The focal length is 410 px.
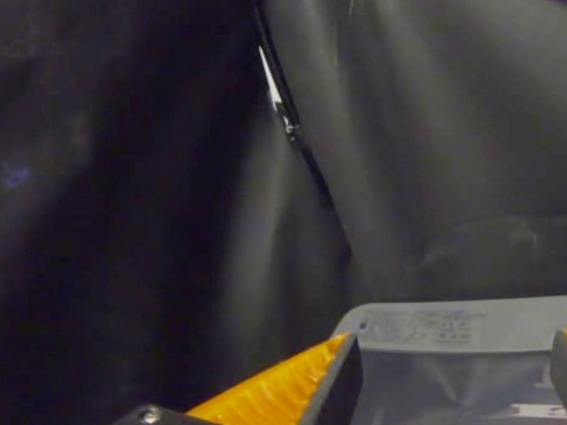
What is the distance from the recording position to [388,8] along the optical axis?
253mm

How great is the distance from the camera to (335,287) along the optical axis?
0.375 m

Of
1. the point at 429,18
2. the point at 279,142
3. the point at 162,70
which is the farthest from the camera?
the point at 279,142

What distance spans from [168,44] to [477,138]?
25.4 cm

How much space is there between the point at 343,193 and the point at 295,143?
64mm

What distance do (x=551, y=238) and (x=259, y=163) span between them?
0.846ft

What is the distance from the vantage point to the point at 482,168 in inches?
11.17

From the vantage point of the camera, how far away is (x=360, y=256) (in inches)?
14.15

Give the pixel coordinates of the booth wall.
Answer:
[150,90]

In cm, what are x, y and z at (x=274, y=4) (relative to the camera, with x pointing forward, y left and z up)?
(28.7, 2.2, 18.2)

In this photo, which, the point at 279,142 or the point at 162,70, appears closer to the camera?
the point at 162,70

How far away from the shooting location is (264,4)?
0.294 meters

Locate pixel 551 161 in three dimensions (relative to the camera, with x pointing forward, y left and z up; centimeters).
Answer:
(25.0, -19.4, 4.3)

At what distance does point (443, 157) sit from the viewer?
29.5 centimetres

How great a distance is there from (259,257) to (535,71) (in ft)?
0.912

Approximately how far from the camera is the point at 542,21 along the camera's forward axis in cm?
19.9

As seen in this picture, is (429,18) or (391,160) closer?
(429,18)

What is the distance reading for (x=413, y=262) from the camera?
34.6cm
